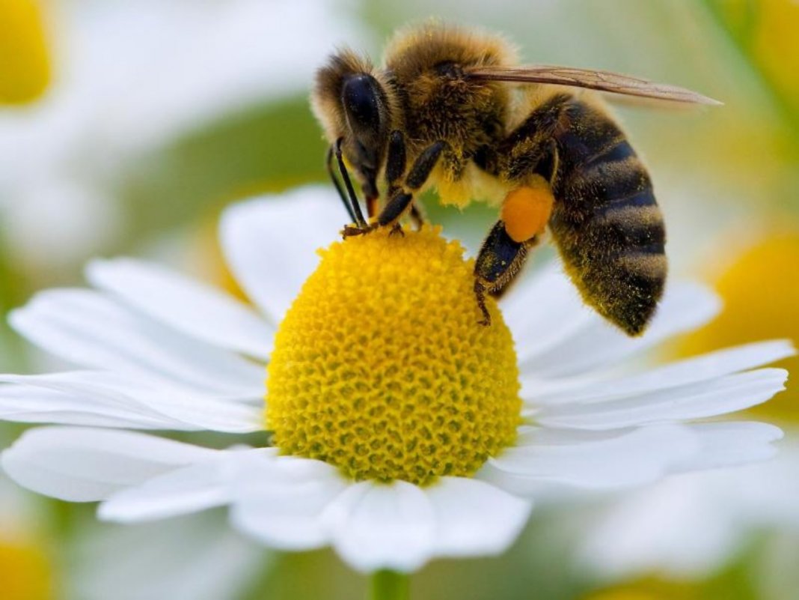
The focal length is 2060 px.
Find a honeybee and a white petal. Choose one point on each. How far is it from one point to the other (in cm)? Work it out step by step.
Honeybee: at (503, 157), depth ≈ 6.0 cm
White petal: at (669, 402), depth ≈ 5.7 cm
Difference across the image ≈ 0.8 cm
Depth difference = 6.0 - 5.7 = 0.3 cm
Straight-line distance = √(difference across the image² + depth difference²) = √(0.8² + 0.3²) = 0.9 cm
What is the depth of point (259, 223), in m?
0.072
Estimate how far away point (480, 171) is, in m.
0.060
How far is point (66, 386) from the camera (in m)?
0.053
